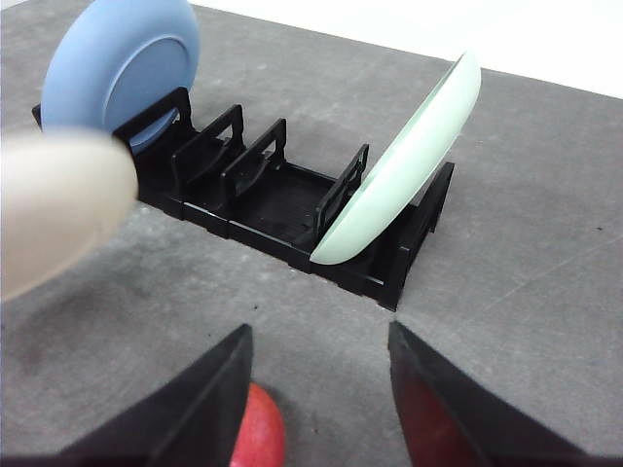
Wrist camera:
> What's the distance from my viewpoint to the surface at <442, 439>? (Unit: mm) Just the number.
83
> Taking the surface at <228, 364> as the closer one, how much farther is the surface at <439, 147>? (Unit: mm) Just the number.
172
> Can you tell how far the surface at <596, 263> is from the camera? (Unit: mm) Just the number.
413
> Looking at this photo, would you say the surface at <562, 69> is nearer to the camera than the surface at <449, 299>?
No.
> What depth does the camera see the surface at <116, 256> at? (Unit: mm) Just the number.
408
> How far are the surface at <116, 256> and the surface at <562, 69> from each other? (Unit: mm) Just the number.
637
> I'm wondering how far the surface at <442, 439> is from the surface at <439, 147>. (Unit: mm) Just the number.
214
